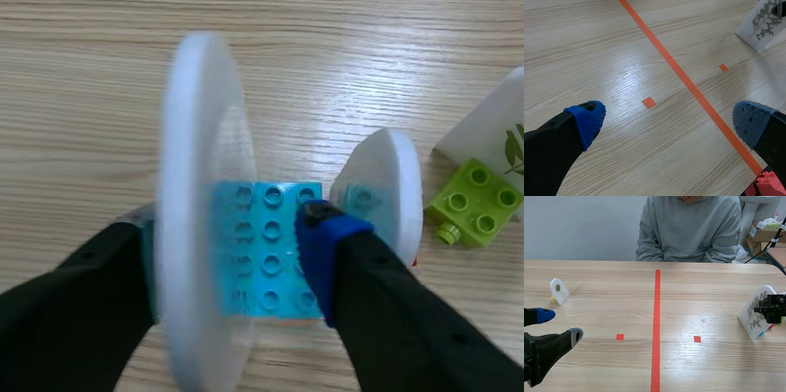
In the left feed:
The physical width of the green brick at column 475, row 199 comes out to 33mm.
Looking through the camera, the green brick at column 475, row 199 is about 193mm away.
